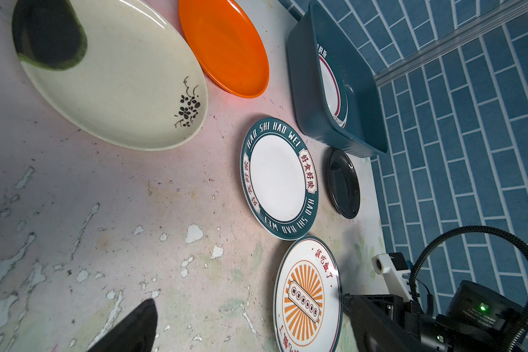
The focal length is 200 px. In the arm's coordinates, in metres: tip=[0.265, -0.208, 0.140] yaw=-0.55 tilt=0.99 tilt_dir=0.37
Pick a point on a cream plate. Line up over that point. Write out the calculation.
Cream plate: at (125, 85)
Spot straight below the gripper: (157, 278)
Gap right in the image: about -0.049 m
Gap up in the image: about 0.170 m
Image right, in the arm's axes = (cos(yaw), sin(yaw)) = (cos(-0.55), sin(-0.55)) = (0.853, -0.523)
Image up, in the arm's axes = (-sin(yaw), cos(yaw)) = (0.523, 0.853)
Move = gap right * image right + gap up * image up = -0.049 * (0.853, -0.523) + 0.170 * (0.523, 0.853) = (0.047, 0.171) m
Goal = tip + move = (0.265, -0.208) + (0.047, 0.171) = (0.312, -0.037) m
Distance to move = sqrt(0.047^2 + 0.171^2) = 0.177 m
Lined up before the move (within 0.02 m)? 0.177 >= 0.02, so no
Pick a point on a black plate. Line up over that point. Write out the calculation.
Black plate: at (342, 181)
Spot straight below the gripper: (157, 278)
Gap right in the image: about 0.390 m
Gap up in the image: about 0.165 m
Image right, in the arm's axes = (cos(yaw), sin(yaw)) = (cos(-0.55), sin(-0.55)) = (0.853, -0.523)
Image up, in the arm's axes = (-sin(yaw), cos(yaw)) = (0.523, 0.853)
Move = gap right * image right + gap up * image up = 0.390 * (0.853, -0.523) + 0.165 * (0.523, 0.853) = (0.419, -0.063) m
Goal = tip + move = (0.265, -0.208) + (0.419, -0.063) = (0.684, -0.271) m
Distance to move = sqrt(0.419^2 + (-0.063)^2) = 0.424 m
Lined up before the move (within 0.02 m)? 0.424 >= 0.02, so no
